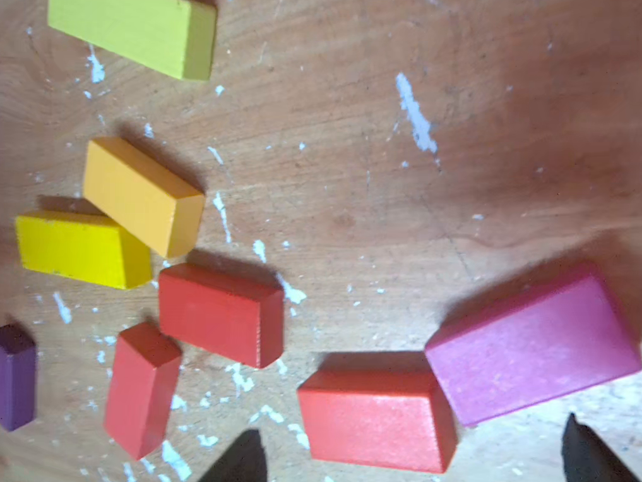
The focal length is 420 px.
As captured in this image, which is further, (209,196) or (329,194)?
(209,196)

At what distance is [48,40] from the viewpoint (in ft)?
0.838

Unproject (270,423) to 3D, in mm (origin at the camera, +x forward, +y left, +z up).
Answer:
(220, 21, -80)

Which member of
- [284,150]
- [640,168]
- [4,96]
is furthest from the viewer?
[4,96]

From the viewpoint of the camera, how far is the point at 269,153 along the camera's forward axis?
0.612 feet

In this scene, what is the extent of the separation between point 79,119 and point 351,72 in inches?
6.56

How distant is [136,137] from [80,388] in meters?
0.164

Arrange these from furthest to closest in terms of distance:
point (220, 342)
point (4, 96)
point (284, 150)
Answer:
1. point (4, 96)
2. point (220, 342)
3. point (284, 150)

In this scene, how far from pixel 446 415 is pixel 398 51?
123mm

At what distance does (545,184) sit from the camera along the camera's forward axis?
12.1 cm

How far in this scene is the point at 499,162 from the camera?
5.06 inches

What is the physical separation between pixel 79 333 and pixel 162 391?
8.2 cm

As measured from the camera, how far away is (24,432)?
0.364 metres

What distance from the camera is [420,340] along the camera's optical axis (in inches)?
6.31

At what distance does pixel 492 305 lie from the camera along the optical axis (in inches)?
5.36

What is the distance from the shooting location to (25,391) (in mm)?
333

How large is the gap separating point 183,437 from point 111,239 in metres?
0.110

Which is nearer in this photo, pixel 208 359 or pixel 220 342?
pixel 220 342

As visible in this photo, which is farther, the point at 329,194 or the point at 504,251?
the point at 329,194

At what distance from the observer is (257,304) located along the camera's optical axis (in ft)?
0.608

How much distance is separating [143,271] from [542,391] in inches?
7.73

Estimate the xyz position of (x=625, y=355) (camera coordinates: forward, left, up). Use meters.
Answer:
(0.105, -0.084, -0.030)

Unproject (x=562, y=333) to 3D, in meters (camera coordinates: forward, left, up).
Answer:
(0.114, -0.070, -0.026)
